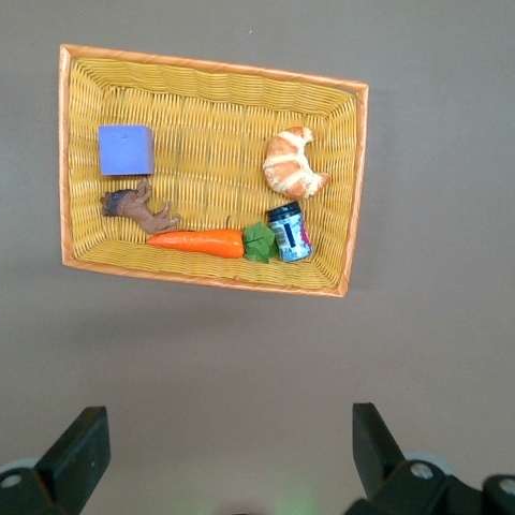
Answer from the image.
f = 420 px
Let's figure out how wide the yellow basket is. No need to be exact.
Probably around 395mm.

the depth at the yellow basket? No need to be exact.
Close to 584mm.

